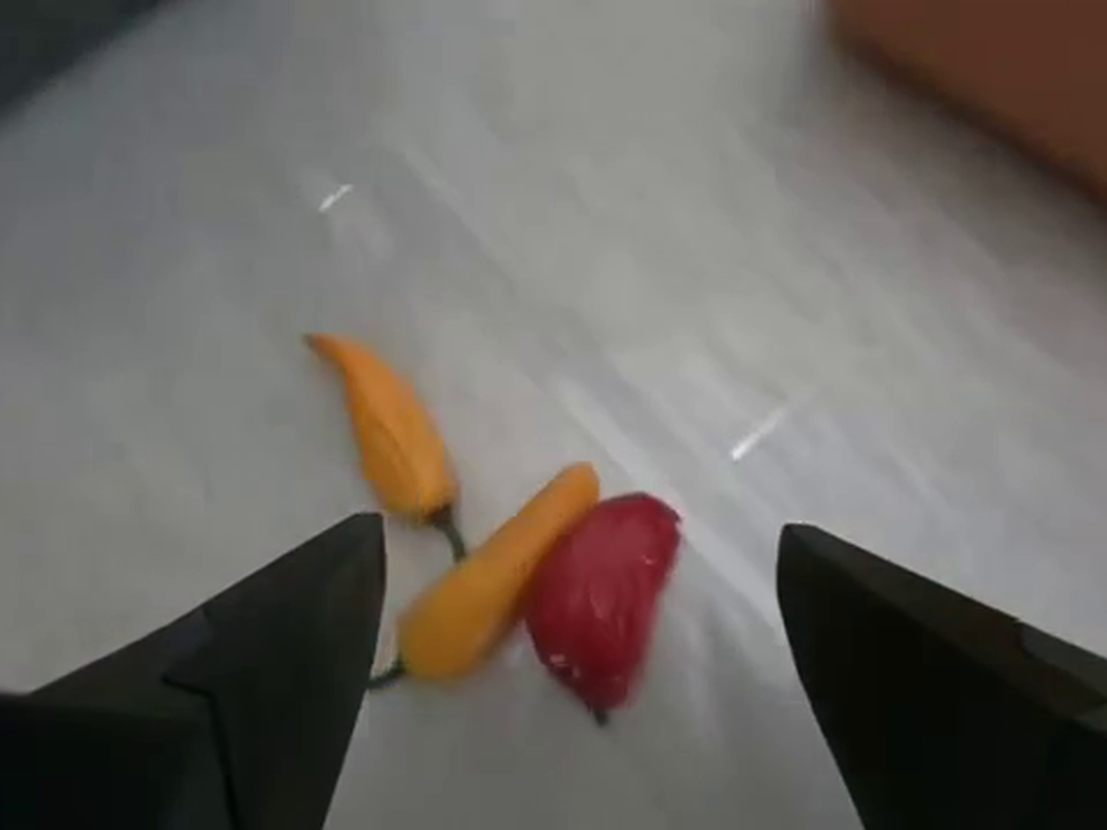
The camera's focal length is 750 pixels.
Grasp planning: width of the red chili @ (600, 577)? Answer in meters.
0.024
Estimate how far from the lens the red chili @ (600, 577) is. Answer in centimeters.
13.9
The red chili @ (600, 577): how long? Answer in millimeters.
37
